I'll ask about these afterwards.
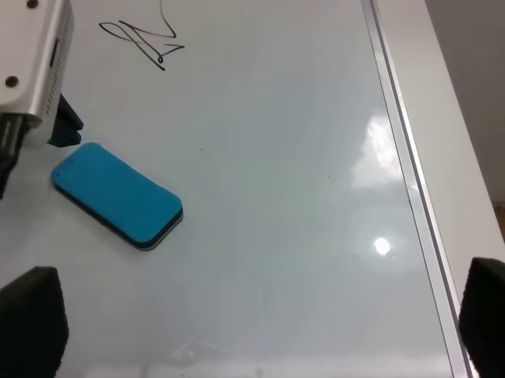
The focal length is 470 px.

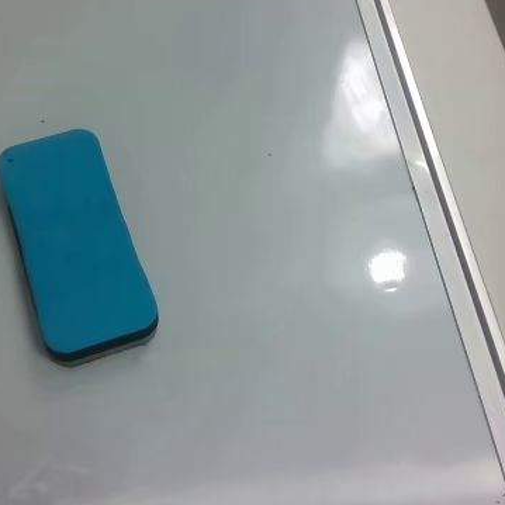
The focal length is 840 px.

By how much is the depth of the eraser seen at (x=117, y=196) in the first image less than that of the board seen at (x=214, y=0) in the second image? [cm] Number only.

12.0

